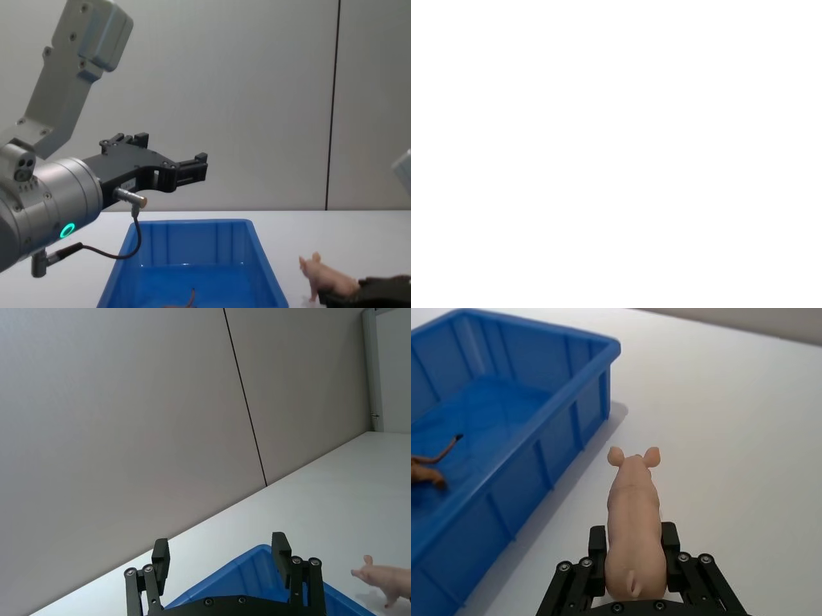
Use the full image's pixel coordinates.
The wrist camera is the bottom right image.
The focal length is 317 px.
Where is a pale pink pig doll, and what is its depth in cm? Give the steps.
Location: (633, 503)
Edges: (607, 524), (661, 524)
Span in the image = 661 − 607 = 54 px
True span ≈ 2.7 cm
Distance from the camera = focal length × true span / span in the image = 317 × 2.7 / 54 = 15.9 cm
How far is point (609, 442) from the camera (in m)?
0.286
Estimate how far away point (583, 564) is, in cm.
14.6
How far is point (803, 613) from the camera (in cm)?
18.4
